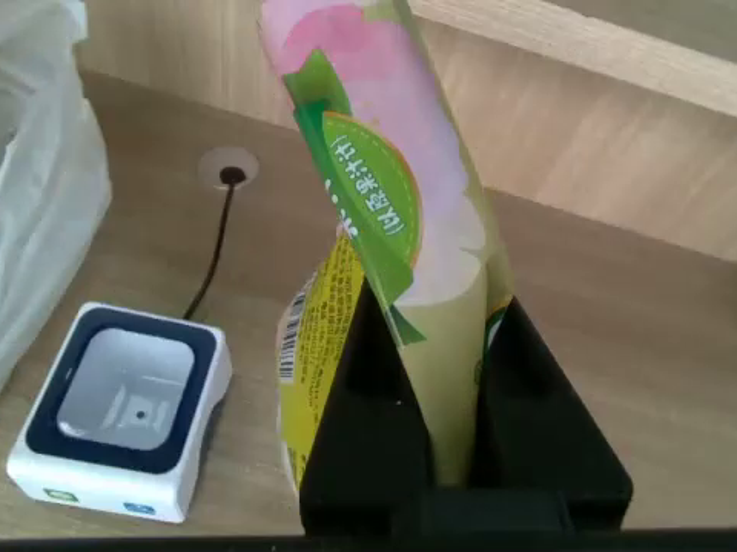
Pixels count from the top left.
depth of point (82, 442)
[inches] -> The camera is 11.1 in from point (82, 442).
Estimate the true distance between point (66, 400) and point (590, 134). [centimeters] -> I get 48.1 cm.
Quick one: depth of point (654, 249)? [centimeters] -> The camera is 55.7 cm from point (654, 249).
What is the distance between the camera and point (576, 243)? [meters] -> It's about 0.538 m away.
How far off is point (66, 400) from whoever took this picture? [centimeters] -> The depth is 29.1 cm.
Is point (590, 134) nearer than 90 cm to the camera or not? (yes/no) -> yes
